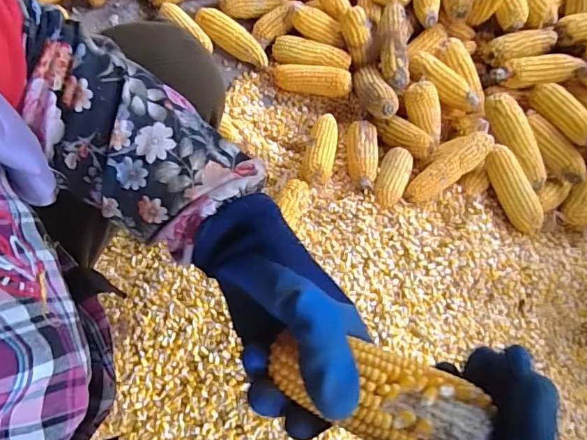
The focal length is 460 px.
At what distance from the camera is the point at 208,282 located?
0.71m

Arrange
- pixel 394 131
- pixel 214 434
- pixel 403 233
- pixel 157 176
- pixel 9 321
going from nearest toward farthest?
pixel 9 321 → pixel 157 176 → pixel 214 434 → pixel 403 233 → pixel 394 131

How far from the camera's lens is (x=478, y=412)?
0.27 metres

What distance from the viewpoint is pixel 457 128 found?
969 mm

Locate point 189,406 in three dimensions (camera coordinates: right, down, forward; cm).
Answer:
(-15.0, 26.9, 64.1)

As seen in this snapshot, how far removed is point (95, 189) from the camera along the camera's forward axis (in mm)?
320

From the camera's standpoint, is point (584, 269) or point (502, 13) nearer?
point (584, 269)

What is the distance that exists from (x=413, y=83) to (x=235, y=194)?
2.305 ft

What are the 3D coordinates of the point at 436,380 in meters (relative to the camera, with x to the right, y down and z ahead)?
(0.084, 0.096, 0.276)

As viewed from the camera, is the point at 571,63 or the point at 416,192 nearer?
the point at 416,192

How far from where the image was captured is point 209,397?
0.64 metres

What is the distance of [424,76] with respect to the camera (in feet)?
3.09

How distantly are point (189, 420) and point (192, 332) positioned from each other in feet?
0.41

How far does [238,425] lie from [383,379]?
0.43 metres

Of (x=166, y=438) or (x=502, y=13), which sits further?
(x=502, y=13)

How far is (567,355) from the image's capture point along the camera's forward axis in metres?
0.84

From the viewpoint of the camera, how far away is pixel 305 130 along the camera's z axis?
96.2 centimetres

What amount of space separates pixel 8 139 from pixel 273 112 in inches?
30.69

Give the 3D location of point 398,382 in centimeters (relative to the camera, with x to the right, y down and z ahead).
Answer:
(6.1, 9.7, 27.3)

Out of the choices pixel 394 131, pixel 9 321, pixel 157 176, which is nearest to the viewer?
pixel 9 321

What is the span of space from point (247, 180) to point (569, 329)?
2.573 ft

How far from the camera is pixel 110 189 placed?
31.3 centimetres

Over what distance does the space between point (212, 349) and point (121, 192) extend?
400 mm
